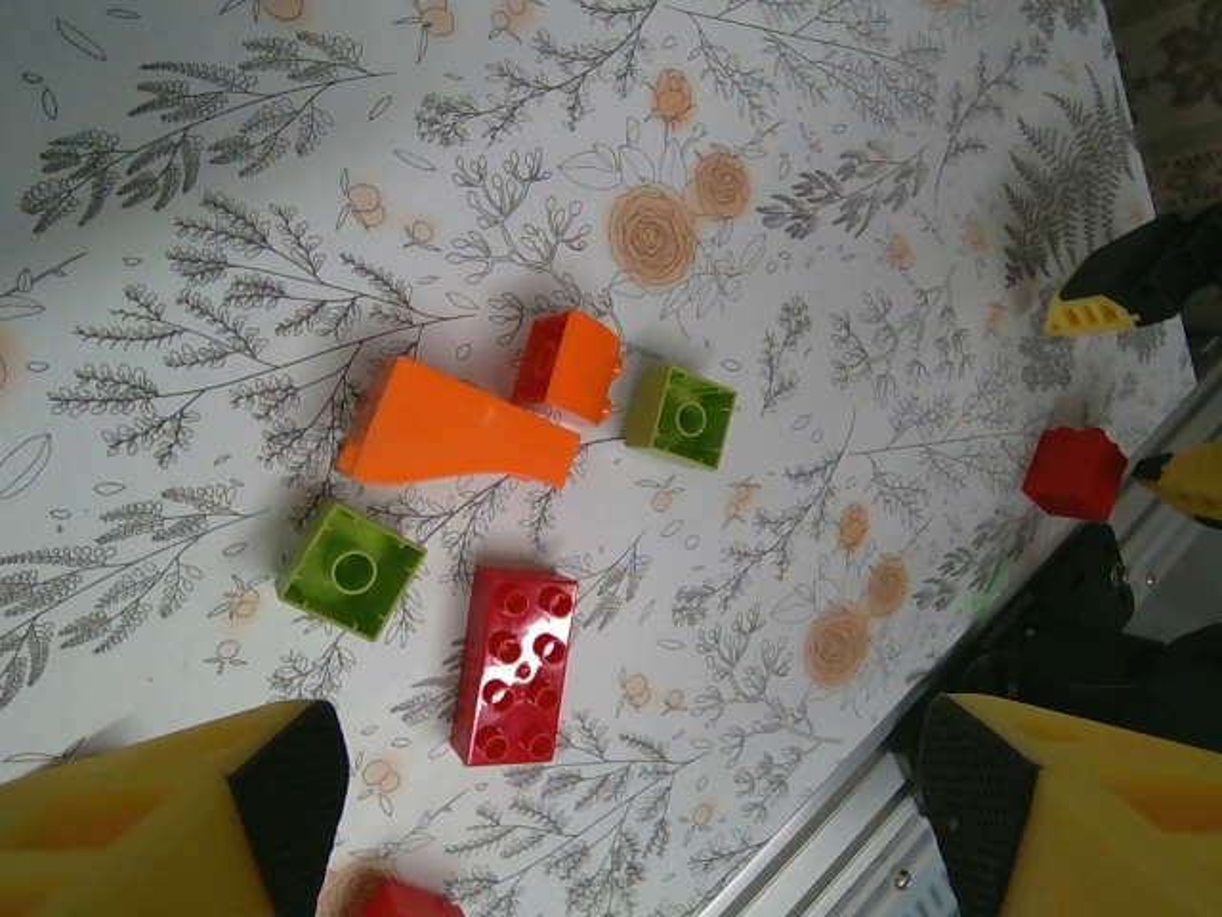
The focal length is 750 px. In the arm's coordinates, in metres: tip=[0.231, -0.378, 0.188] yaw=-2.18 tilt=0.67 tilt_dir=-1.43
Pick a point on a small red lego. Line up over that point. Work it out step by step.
Small red lego: pixel (516, 650)
Spot straight below the gripper: (381, 570)
Gap right in the picture ≈ 0.043 m
Gap up in the picture ≈ -0.031 m
Picture right, in the arm's axes = (cos(yaw), sin(yaw)) = (cos(-2.18), sin(-2.18)) = (-0.572, -0.820)
Picture up, in the arm's axes = (-sin(yaw), cos(yaw)) = (0.820, -0.572)
Move = gap right * picture right + gap up * picture up = 0.043 * (-0.572, -0.820) + (-0.031) * (0.820, -0.572) = (-0.050, -0.018) m
New position = tip + move = (0.231, -0.378) + (-0.050, -0.018) = (0.181, -0.396) m
Distance to move = sqrt((-0.050)^2 + (-0.018)^2) = 0.053 m
Already lined up (within 0.02 m)? 0.053 >= 0.02, so no
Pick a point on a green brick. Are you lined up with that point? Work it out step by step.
Green brick: pixel (350, 572)
Spot straight below the gripper: (381, 570)
Gap right in the picture ≈ -0.008 m
Gap up in the picture ≈ -0.001 m
Picture right, in the arm's axes = (cos(yaw), sin(yaw)) = (cos(-2.18), sin(-2.18)) = (-0.572, -0.820)
Picture up, in the arm's axes = (-sin(yaw), cos(yaw)) = (0.820, -0.572)
Move = gap right * picture right + gap up * picture up = -0.008 * (-0.572, -0.820) + (-0.001) * (0.820, -0.572) = (0.004, 0.007) m
New position = tip + move = (0.231, -0.378) + (0.004, 0.007) = (0.235, -0.371) m
Distance to move = sqrt(0.004^2 + 0.007^2) = 0.008 m
Lined up (within 0.02 m)? 0.008 < 0.02, so yes
